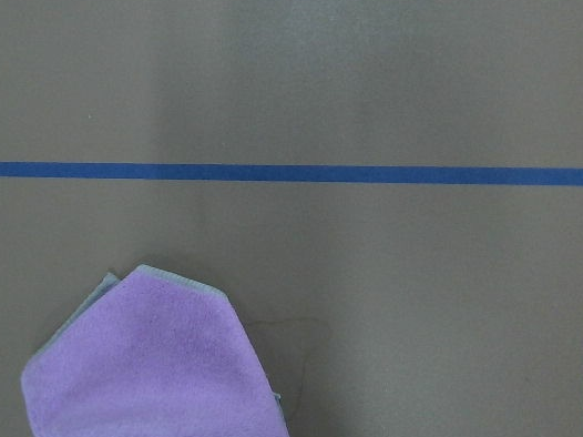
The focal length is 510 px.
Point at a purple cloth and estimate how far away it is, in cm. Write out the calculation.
Position in the image: (152, 390)
Edge pixels: (23, 373), (263, 373)
Apparent size = 263 - 23 = 240 px
Physical size ≈ 14.7 cm
Depth = focal length × physical size / apparent size = 510 × 14.7 / 240 = 31.2 cm
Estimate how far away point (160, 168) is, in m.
0.333
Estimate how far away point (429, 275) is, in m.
0.307
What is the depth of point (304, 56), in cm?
32.0
